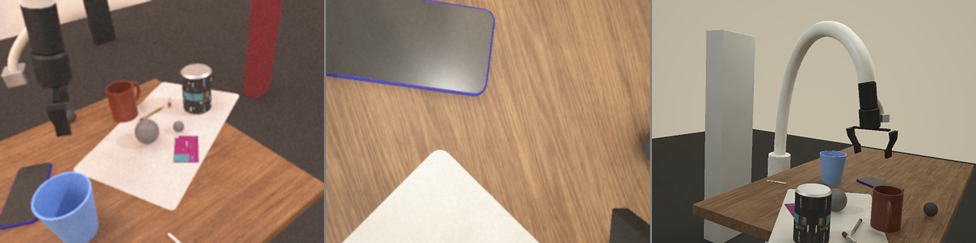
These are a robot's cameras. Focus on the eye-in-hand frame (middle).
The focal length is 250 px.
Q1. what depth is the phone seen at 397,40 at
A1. 0.195 m

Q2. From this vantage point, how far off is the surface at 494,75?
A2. 0.217 m

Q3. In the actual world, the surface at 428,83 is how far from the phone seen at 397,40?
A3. 0.042 m

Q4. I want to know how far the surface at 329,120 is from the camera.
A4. 0.194 m

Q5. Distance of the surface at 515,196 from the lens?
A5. 0.219 m

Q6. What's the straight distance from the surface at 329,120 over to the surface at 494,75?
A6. 0.143 m

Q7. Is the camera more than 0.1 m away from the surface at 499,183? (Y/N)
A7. Y

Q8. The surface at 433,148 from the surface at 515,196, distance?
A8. 0.082 m

